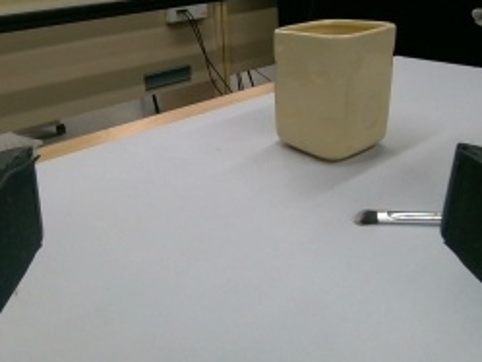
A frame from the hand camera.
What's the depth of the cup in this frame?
I'd estimate 33.4 centimetres.
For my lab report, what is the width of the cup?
Just about 9.7 centimetres.
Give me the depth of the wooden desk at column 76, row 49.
I'd estimate 145.2 centimetres.
